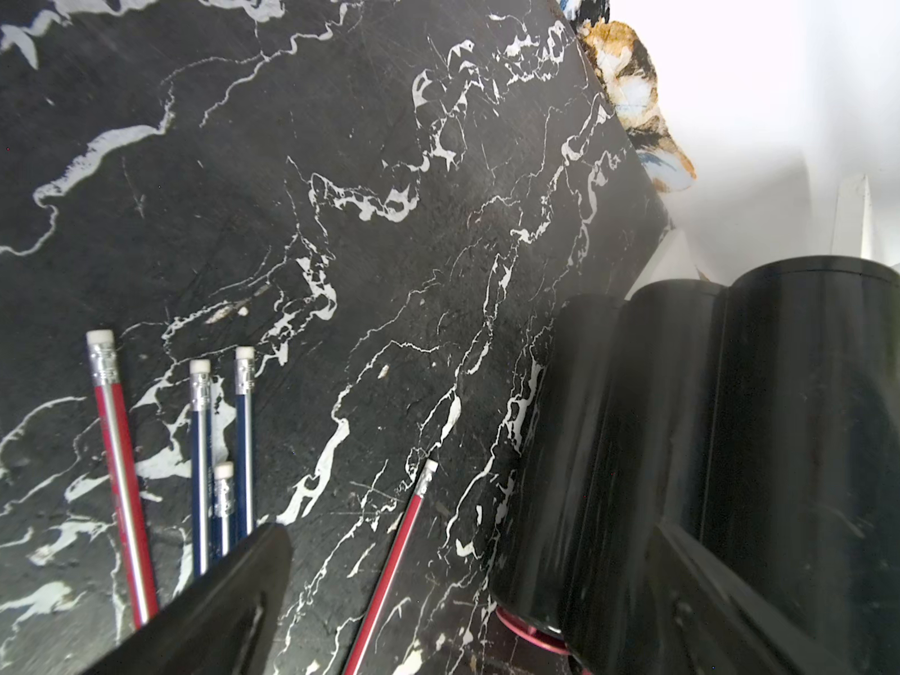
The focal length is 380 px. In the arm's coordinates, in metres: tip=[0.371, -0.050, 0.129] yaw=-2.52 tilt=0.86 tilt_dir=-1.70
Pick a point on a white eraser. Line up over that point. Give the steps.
White eraser: pixel (97, 336)
Going straight down, the gripper lands at: (321, 464)
Offset right in the picture ≈ -0.083 m
Offset up in the picture ≈ 0.054 m
Picture right, in the arm's axes = (cos(yaw), sin(yaw)) = (cos(-2.52), sin(-2.52)) = (-0.813, -0.582)
Picture up, in the arm's axes = (-sin(yaw), cos(yaw)) = (0.582, -0.813)
Move = offset right × picture right + offset up × picture up = -0.083 × (-0.813, -0.582) + 0.054 × (0.582, -0.813) = (0.099, 0.004) m
Goal = tip + move = (0.371, -0.050) + (0.099, 0.004) = (0.470, -0.046) m
Length of the move = √(0.099² + 0.004²) = 0.099 m
Lined up already (within 0.02 m)? 0.099 ≥ 0.02, so no
